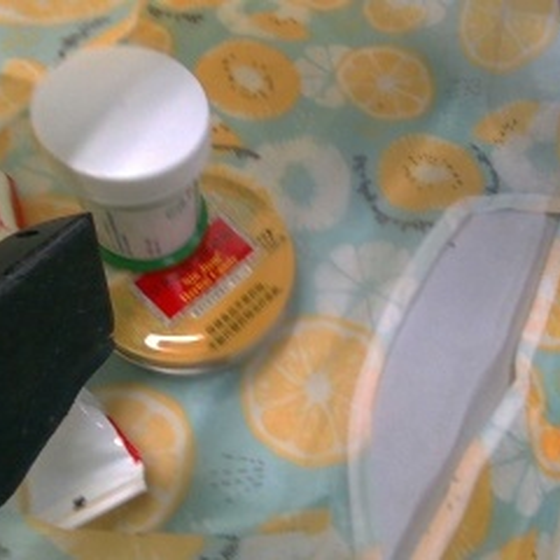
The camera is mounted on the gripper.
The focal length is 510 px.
Is the small white bottle more than 5 cm in width? Yes or no?
No

If the robot picked up the small white bottle and carried it over to the red label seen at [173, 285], would it move up or down in the image?
down

